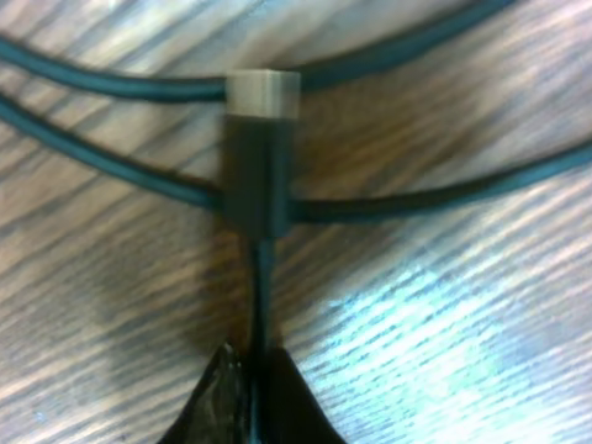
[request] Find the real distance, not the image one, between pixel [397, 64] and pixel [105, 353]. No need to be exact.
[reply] about 9 cm
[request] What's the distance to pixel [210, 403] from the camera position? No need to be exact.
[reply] about 7 cm
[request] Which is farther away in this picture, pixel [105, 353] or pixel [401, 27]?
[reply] pixel [105, 353]
